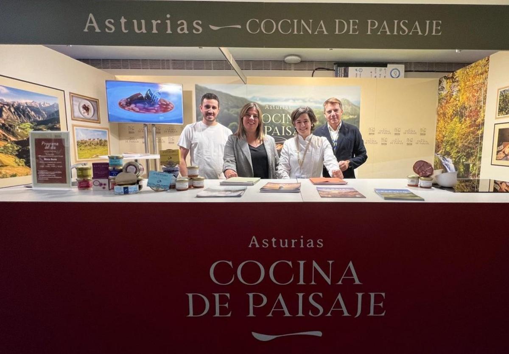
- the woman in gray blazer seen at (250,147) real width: 0.37 m
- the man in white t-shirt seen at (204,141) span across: 0.42 m
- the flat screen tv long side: 0.82 m
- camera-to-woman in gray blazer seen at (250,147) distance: 2.19 m
